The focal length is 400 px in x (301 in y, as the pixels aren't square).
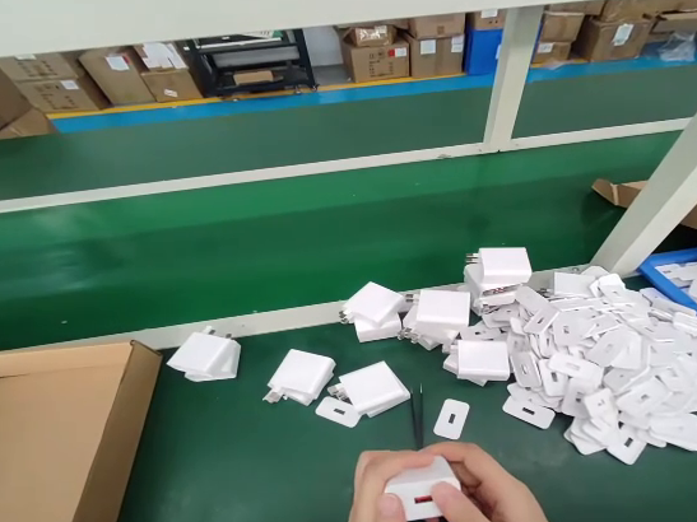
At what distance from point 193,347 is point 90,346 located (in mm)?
116

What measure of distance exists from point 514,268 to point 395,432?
0.264 m

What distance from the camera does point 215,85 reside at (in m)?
3.127

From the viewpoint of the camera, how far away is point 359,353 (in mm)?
498

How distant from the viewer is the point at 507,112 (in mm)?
725

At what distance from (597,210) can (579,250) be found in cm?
11.5

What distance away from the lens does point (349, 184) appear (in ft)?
2.620

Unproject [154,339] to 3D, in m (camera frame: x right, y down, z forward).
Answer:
(-0.241, 0.133, 0.539)

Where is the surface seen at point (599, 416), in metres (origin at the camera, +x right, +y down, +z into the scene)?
(0.244, 0.200, 0.361)

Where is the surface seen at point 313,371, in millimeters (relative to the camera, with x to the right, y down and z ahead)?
(-34, 153, 423)

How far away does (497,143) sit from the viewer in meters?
0.797

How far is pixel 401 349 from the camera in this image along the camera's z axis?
1.591ft

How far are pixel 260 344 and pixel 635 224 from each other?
1.606ft

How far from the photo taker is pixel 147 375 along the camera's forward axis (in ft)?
1.542

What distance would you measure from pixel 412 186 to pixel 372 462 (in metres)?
0.630

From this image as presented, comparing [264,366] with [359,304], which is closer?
[359,304]

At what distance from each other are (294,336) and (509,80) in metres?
0.647

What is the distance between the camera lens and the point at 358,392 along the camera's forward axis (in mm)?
396

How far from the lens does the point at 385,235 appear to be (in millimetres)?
713
